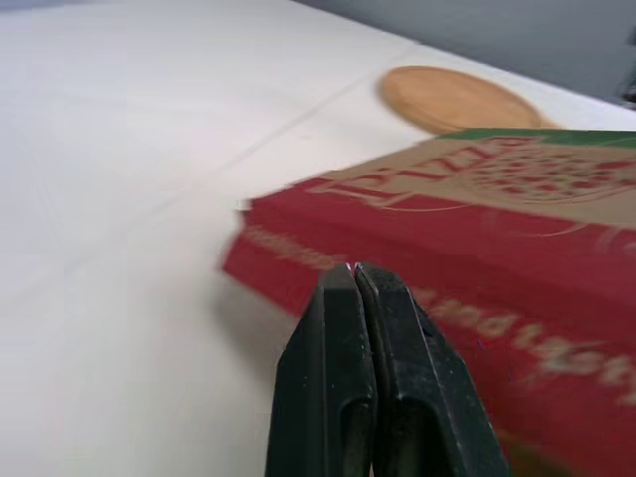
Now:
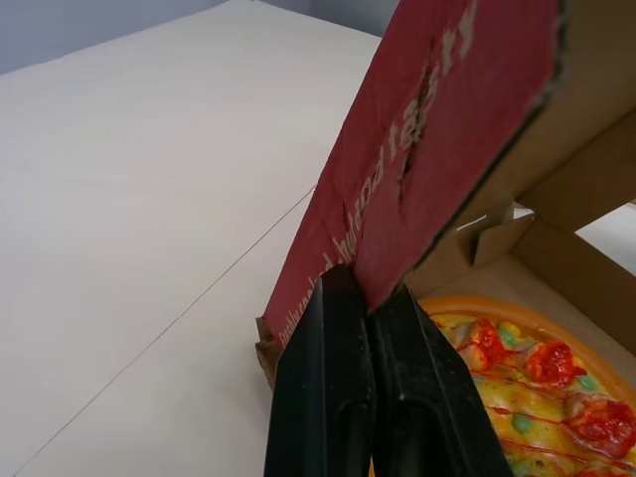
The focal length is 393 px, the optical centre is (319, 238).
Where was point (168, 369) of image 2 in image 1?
[154, 225]
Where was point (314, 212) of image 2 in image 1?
on the gripper
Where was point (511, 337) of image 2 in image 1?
hidden
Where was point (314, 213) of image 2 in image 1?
on the gripper
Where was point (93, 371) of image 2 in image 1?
[84, 222]
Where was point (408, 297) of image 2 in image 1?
on the gripper
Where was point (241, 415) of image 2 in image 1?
[220, 258]
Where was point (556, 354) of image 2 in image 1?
hidden
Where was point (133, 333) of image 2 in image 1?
[122, 200]
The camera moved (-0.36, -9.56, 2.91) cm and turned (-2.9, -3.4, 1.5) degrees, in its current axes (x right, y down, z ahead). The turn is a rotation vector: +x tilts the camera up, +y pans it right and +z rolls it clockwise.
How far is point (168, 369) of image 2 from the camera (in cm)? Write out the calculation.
Match in image 1: (154, 225)
Lens distortion: small
With the camera's turn undone = (154, 225) rotated by (2.9, 3.4, -1.5) degrees = (180, 209)
Parallax in y = 209 - 369 = -160 px
Pixels from centre = 209 - 238 = -29 px
Depth = (focal length * move down - pixels from centre * move ahead) / parallax = (393 * (-9.56) - (-29) * 2.91) / (-160) = (-3757.08 - (-84.39)) / (-160) = -3672.69 / (-160) = 23.0 cm
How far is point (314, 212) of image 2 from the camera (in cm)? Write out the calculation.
Match in image 1: it moves with the camera, so can't triangulate
Estimated depth ~ 11.7 cm
